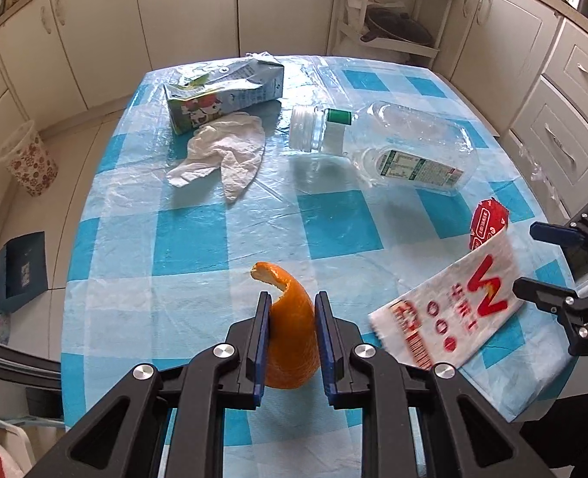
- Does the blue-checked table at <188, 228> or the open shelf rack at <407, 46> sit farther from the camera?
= open shelf rack
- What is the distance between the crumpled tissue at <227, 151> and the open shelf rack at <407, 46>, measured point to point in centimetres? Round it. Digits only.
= 90
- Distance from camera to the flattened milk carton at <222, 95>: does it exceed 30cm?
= no
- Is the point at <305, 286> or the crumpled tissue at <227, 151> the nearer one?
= point at <305, 286>
